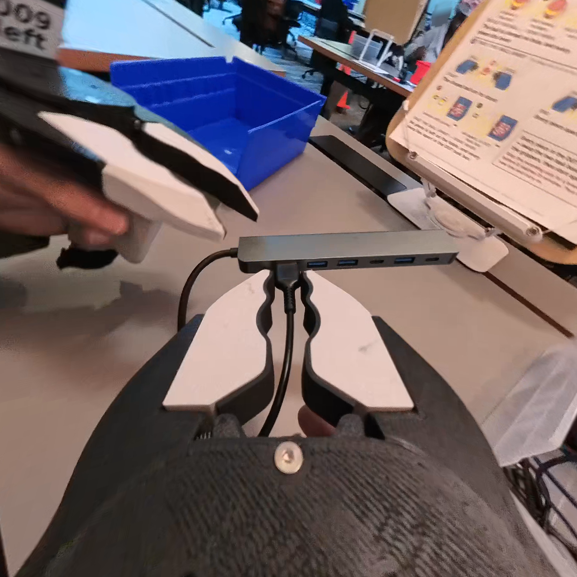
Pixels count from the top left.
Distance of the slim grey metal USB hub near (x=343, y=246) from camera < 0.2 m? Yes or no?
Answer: Yes
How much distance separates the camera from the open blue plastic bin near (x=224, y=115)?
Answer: Around 0.529 m.
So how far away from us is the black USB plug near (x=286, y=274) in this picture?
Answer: About 0.136 m.
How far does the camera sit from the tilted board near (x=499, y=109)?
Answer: Depth: 0.325 m.
